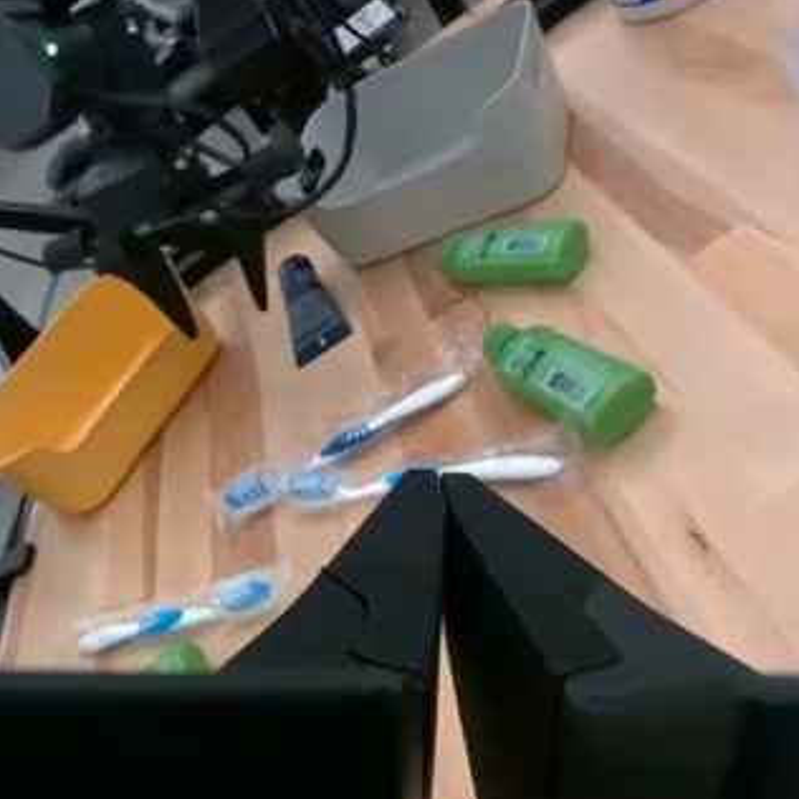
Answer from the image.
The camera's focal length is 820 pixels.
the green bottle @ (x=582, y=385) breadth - 4 cm
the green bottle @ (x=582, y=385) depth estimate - 37 cm
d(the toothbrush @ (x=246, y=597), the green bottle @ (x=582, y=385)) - 20 cm
